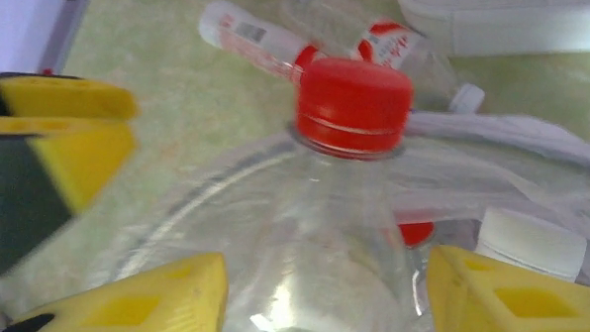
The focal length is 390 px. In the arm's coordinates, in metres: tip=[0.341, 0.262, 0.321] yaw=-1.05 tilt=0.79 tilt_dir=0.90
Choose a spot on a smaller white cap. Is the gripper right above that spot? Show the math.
Smaller white cap: pixel (469, 96)
Where the gripper would land: (438, 239)
Offset right in the picture ~ 0.043 m
Offset up in the picture ~ 0.121 m
Picture right, in the arm's axes = (cos(yaw), sin(yaw)) = (cos(-1.05), sin(-1.05)) = (0.498, -0.867)
Picture up, in the arm's axes = (-sin(yaw), cos(yaw)) = (0.867, 0.498)
Move = offset right * picture right + offset up * picture up = 0.043 * (0.498, -0.867) + 0.121 * (0.867, 0.498) = (0.126, 0.023) m
Goal = tip + move = (0.341, 0.262) + (0.126, 0.023) = (0.467, 0.285) m
Length of the move = sqrt(0.126**2 + 0.023**2) = 0.128 m
Lined up (within 0.02 m)? 0.128 >= 0.02, so no
